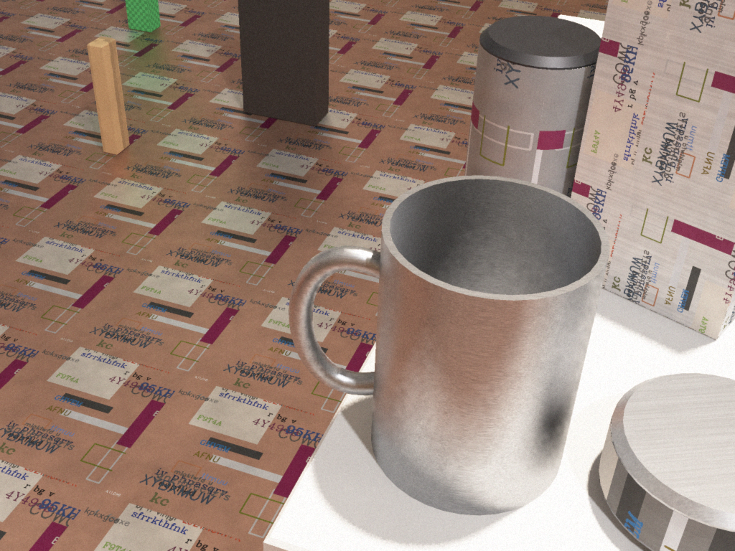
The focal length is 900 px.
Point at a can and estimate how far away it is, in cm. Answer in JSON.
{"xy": [531, 100], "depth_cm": 45.4}
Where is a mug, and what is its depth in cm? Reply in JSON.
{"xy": [466, 351], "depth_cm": 31.7}
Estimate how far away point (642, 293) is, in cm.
47.9
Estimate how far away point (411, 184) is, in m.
2.215
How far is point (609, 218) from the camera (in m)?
0.472
